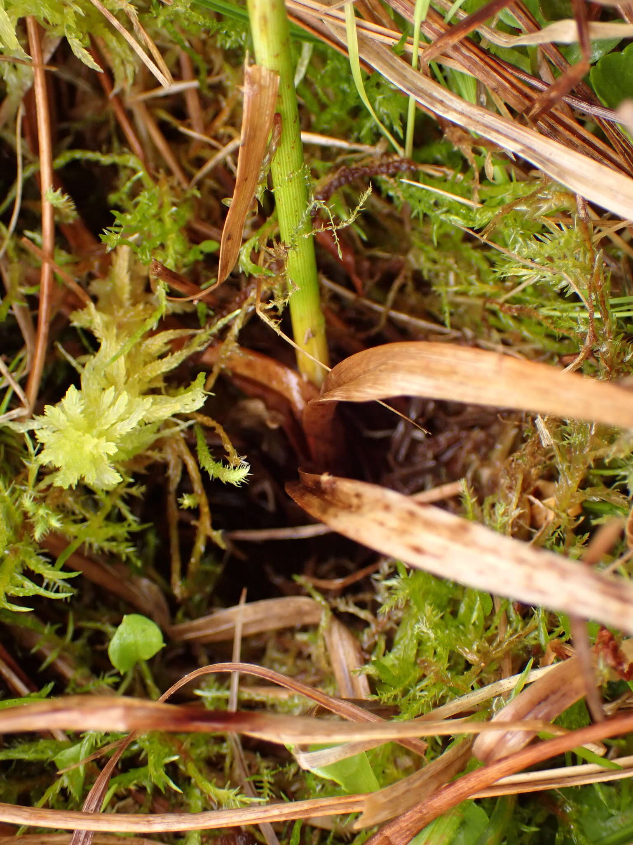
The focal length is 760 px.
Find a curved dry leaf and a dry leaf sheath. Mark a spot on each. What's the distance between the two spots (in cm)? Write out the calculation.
Curved dry leaf: pixel (250, 619), depth ≈ 8.6 cm
Dry leaf sheath: pixel (248, 159), depth ≈ 6.6 cm
Offset across the image ≈ 4.5 cm
Depth offset = 8.6 - 6.6 = 2.0 cm
Straight-line distance = √(offset across the image² + depth offset²) = √(4.5² + 2.0²) = 4.9 cm
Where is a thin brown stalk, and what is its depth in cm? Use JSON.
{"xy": [46, 208], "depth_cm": 8.2}
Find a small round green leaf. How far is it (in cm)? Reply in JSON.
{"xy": [134, 641], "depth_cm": 7.8}
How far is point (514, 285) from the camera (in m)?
0.08
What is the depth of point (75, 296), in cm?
8.6
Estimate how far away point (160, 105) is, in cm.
8.8
